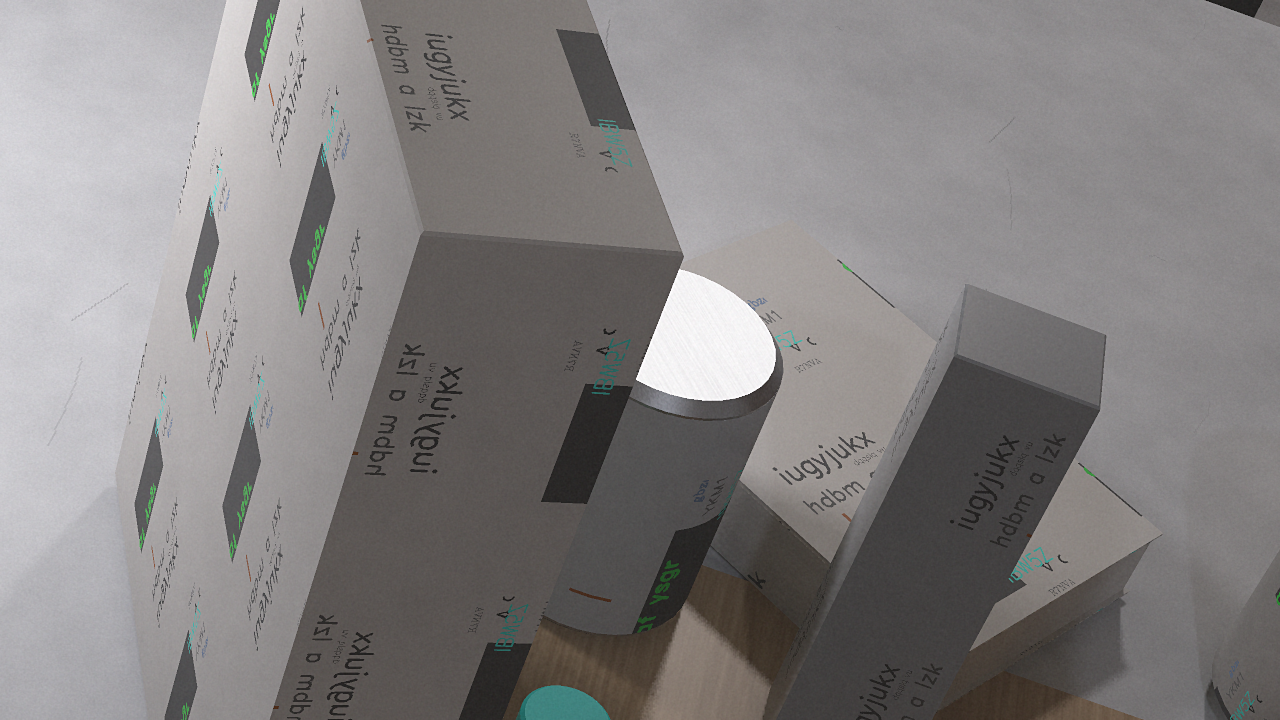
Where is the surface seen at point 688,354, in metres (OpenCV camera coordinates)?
(0.016, -0.002, 0.851)

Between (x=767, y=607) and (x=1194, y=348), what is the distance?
299 millimetres

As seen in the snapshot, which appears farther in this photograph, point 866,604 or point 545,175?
point 866,604

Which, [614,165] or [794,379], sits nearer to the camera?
[614,165]

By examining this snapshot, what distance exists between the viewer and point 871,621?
82.9 centimetres

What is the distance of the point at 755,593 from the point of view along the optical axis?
0.941 meters

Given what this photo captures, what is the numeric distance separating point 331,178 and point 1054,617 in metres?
0.407

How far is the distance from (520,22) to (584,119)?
39 mm

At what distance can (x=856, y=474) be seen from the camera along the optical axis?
95.6cm

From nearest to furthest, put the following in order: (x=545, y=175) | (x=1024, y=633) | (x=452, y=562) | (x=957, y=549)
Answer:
(x=545, y=175)
(x=452, y=562)
(x=957, y=549)
(x=1024, y=633)

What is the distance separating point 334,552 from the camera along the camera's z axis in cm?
63.8

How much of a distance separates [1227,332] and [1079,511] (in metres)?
0.219

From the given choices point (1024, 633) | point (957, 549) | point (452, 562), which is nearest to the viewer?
point (452, 562)

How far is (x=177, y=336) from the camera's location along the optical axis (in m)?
0.809

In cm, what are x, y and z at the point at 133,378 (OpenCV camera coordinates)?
(-17.8, 0.7, 93.4)

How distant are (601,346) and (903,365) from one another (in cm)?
41.7

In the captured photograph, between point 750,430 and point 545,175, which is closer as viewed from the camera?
point 545,175

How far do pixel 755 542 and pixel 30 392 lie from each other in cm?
25.7

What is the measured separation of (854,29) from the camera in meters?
1.265

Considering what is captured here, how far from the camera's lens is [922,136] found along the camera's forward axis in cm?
121.1

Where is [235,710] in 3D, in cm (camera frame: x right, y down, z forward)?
(-10.8, 9.4, 71.0)

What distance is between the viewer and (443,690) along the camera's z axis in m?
0.683

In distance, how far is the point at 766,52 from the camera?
122.6cm
